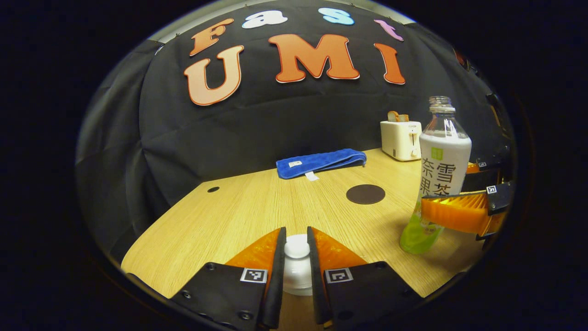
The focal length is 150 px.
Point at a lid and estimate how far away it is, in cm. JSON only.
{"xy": [296, 263], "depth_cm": 9.2}
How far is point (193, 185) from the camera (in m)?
0.649
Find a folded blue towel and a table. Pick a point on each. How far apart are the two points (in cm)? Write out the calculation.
Folded blue towel: at (321, 162), depth ≈ 57.0 cm
Table: at (239, 211), depth ≈ 36.1 cm
Difference in the image plane ≈ 30.3 cm
Depth difference = 57.0 - 36.1 = 20.9 cm
Straight-line distance = √(difference in the image plane² + depth difference²) = √(30.3² + 20.9²) = 36.8 cm
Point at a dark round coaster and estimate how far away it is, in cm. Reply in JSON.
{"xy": [365, 194], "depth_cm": 32.2}
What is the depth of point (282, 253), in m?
0.100
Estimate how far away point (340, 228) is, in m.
0.234
